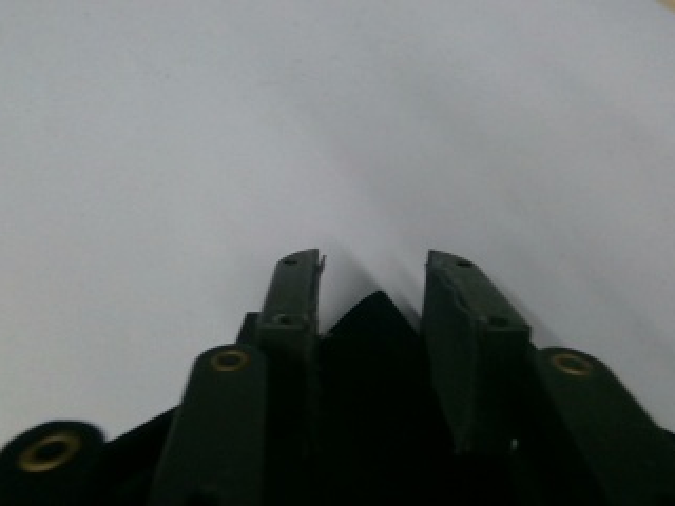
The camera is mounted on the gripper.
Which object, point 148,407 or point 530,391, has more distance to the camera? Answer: Point 148,407 is deeper.
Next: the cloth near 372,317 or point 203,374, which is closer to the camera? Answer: Point 203,374.
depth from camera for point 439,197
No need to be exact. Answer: 0.13 metres or so.
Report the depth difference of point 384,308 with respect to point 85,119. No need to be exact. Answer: Around -0.05 metres, I think.
